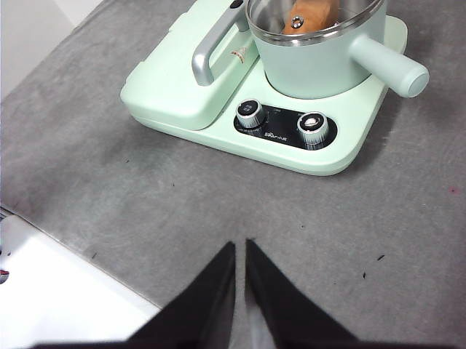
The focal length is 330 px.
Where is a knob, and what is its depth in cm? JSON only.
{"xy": [250, 112], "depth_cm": 40.7}
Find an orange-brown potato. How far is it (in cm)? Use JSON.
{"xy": [319, 14], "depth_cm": 37.3}
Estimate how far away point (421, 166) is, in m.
0.379
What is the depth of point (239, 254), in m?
0.387
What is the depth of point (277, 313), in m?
0.075
